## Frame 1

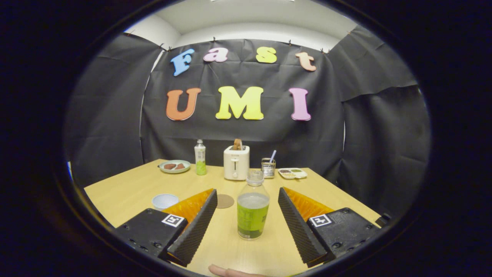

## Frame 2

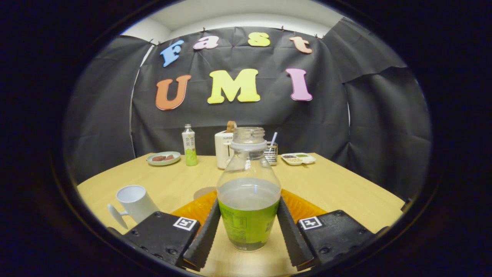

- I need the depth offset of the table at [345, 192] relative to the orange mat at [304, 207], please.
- 5.9 inches.
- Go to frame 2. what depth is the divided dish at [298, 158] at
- 22.6 inches.
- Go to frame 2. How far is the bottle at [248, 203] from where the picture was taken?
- 3.7 inches.
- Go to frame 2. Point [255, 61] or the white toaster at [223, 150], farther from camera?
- Point [255, 61].
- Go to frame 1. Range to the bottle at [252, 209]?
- 7.3 inches.
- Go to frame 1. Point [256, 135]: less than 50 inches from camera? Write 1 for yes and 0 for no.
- 1
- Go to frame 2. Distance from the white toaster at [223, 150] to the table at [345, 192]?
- 18.5 inches.
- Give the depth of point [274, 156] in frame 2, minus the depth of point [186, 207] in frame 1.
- 18.3 inches.
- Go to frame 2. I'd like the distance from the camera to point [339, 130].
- 30.0 inches.
